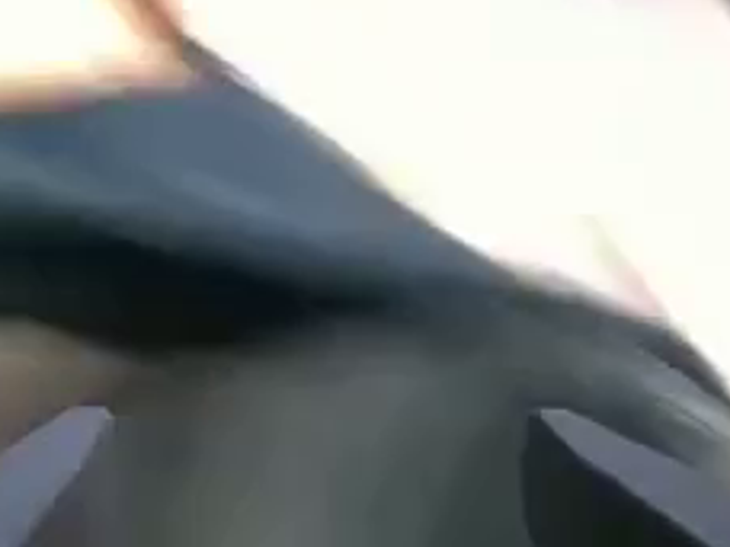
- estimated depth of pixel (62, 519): 3.1 in
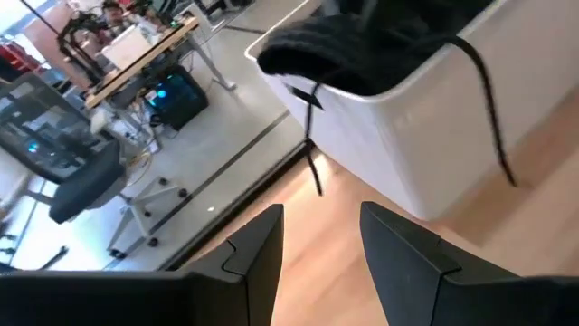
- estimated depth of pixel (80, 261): 92.0 in
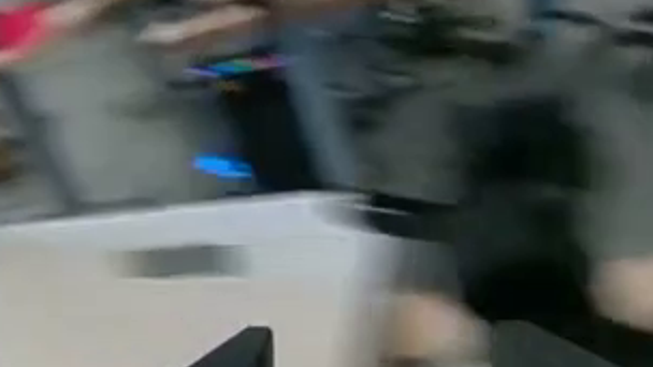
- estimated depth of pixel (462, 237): 10.4 in
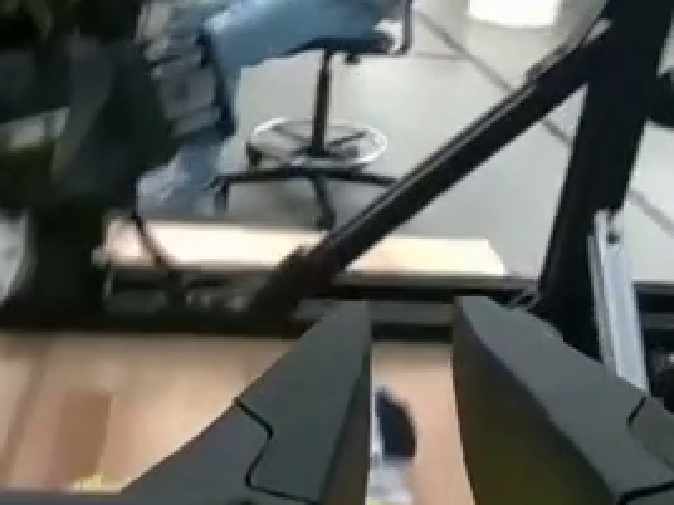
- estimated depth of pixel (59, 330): 22.4 in
